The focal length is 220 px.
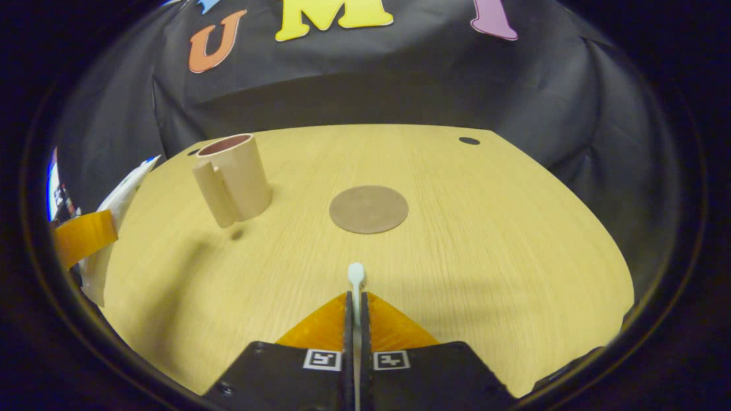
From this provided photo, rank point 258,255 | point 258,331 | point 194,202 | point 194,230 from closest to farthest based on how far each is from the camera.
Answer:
point 258,331
point 258,255
point 194,230
point 194,202

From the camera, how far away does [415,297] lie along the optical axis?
0.146m

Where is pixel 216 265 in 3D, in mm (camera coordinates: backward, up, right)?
(-171, -72, -155)

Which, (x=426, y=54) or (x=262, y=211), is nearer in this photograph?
(x=262, y=211)

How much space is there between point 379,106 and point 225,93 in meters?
0.562

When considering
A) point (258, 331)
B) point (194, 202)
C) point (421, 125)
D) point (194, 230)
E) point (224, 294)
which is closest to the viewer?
point (258, 331)

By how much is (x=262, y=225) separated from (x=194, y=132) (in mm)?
873

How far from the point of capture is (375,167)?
337 millimetres

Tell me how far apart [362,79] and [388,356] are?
63.2 centimetres

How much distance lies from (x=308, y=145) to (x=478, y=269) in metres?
0.435

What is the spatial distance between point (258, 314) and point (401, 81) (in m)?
0.623

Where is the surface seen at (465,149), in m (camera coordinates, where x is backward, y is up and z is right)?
(-0.408, 0.137, 0.218)

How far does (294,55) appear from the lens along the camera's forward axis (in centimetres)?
45.1

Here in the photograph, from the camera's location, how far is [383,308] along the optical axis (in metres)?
0.119

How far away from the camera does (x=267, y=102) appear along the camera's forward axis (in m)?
0.560

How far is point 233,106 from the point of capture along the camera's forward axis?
56.9cm

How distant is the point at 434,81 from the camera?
1.506 feet

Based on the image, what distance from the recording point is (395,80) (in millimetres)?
478

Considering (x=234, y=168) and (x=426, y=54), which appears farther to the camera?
(x=426, y=54)

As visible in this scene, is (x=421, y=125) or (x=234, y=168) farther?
(x=421, y=125)

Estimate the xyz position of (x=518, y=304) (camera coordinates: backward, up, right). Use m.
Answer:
(-0.122, -0.095, 0.129)

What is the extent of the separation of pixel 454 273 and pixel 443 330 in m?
0.058

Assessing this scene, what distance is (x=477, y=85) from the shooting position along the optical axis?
0.431 meters
